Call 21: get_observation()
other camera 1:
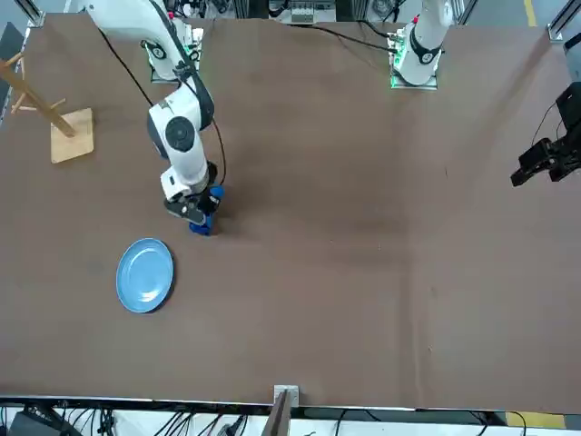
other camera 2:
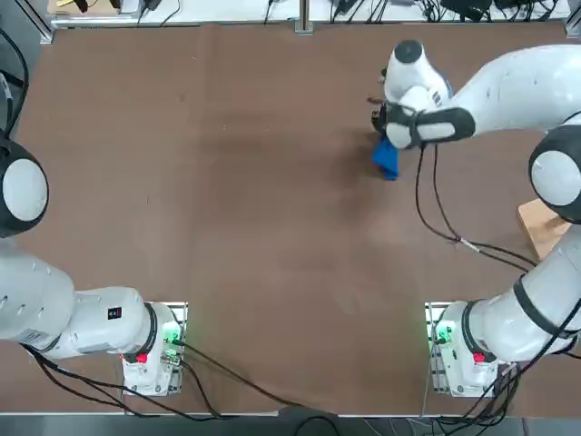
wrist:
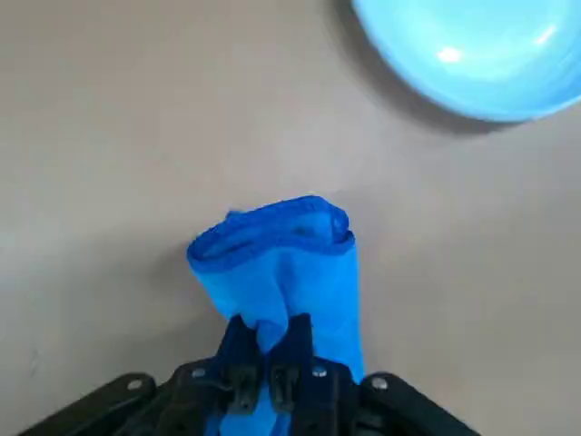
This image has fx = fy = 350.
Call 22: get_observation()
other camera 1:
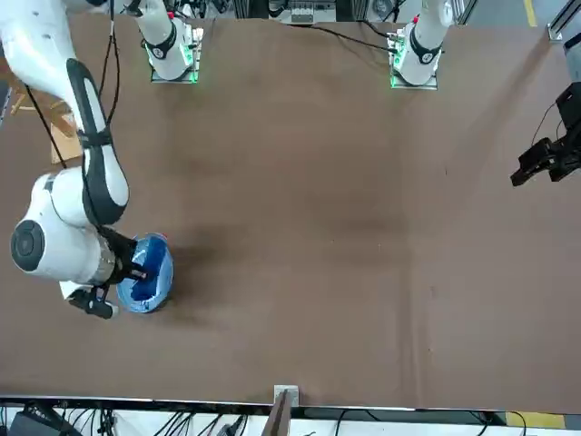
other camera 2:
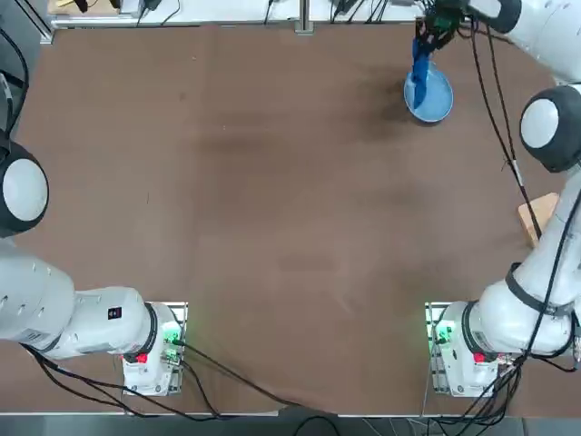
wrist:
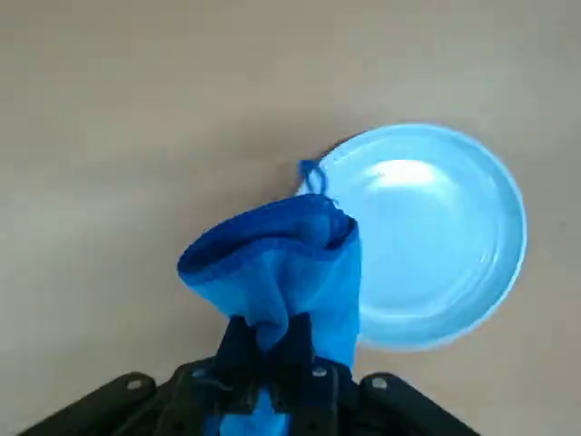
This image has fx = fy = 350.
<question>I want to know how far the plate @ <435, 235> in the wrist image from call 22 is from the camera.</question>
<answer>The depth is 31.0 centimetres.</answer>
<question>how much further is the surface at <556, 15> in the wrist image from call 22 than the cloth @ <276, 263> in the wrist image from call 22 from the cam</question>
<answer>Just about 13.8 centimetres.</answer>
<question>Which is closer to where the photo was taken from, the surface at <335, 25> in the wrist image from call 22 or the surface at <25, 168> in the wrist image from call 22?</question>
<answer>Going with the surface at <335, 25> in the wrist image from call 22.</answer>
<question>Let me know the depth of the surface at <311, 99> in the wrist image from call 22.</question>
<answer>Looks like 30.0 centimetres.</answer>
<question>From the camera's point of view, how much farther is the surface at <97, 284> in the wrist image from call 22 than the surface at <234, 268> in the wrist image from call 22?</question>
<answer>Just about 23.4 centimetres.</answer>
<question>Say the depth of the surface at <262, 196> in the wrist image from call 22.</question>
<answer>About 32.4 centimetres.</answer>
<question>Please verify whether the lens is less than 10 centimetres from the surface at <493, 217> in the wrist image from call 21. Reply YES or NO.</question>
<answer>NO.</answer>
